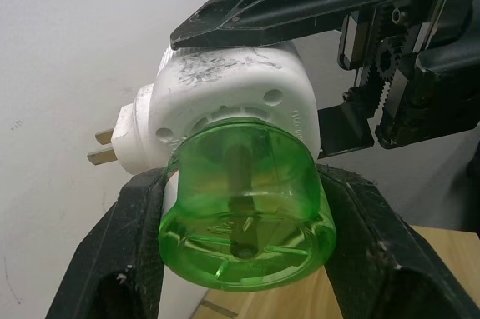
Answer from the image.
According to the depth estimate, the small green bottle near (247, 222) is 68mm from the camera.
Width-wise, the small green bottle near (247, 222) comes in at 35mm.
